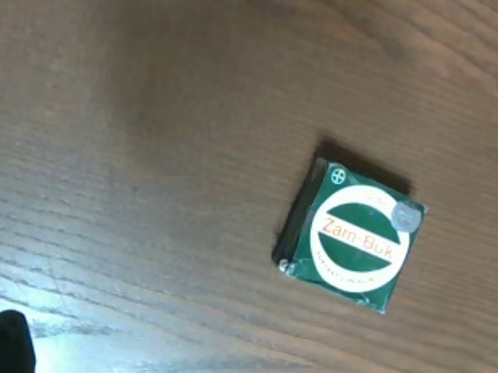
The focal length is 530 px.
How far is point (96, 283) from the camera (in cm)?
25.7
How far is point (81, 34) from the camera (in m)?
0.254
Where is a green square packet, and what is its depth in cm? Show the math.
Location: (345, 244)
Opposite edges: (291, 209), (406, 259)
Apparent span = sqrt((406 - 291)^2 + (259 - 209)^2) = 125 px
True span: about 6.6 cm
Depth = focal length * true span / apparent span = 530 * 6.6 / 125 = 28.0 cm
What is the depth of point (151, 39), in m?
0.264
